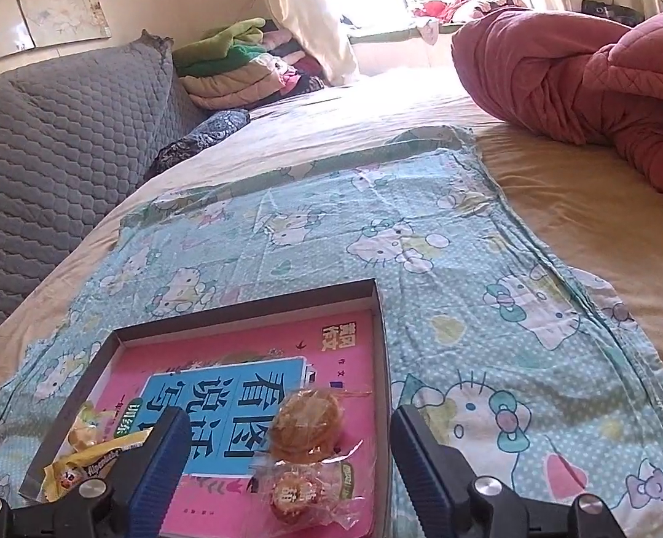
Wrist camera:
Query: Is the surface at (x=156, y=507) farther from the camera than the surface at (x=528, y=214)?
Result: Nope.
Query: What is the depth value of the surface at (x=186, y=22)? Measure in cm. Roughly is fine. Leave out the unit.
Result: 206
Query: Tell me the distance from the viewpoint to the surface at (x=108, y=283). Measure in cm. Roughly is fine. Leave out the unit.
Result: 56
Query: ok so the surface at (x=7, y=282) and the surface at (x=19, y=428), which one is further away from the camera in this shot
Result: surface at (x=7, y=282)
